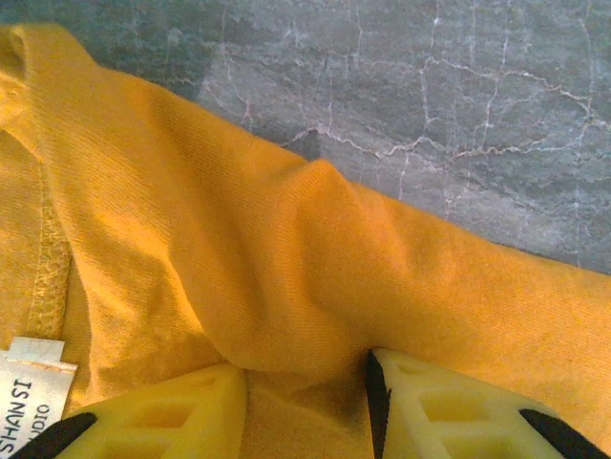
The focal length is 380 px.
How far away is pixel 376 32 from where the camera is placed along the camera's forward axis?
0.288 feet

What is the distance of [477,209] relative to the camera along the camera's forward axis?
0.320 feet

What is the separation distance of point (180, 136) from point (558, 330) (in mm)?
104

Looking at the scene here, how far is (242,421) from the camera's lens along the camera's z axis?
0.09 m

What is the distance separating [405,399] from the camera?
6.7 centimetres

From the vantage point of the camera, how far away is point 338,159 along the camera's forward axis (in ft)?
0.30

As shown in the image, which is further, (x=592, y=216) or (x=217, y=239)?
(x=592, y=216)

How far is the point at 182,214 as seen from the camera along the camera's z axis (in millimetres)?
78

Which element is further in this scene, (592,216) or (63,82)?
(592,216)

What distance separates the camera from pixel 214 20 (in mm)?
84

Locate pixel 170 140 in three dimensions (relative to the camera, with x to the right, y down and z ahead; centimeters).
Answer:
(-2.8, -1.9, 8.0)

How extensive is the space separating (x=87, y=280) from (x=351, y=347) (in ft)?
0.20

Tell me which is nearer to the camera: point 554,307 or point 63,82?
point 63,82

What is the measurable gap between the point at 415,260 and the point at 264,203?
1.50 inches

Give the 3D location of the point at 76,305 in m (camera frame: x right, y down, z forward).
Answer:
(-0.054, 0.018, 0.090)

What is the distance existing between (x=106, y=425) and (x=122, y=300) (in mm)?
26

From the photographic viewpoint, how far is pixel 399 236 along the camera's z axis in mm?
89

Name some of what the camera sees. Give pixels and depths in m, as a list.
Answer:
- orange cloth (286, 240): 0.082 m
- white neck label (29, 392): 0.092 m
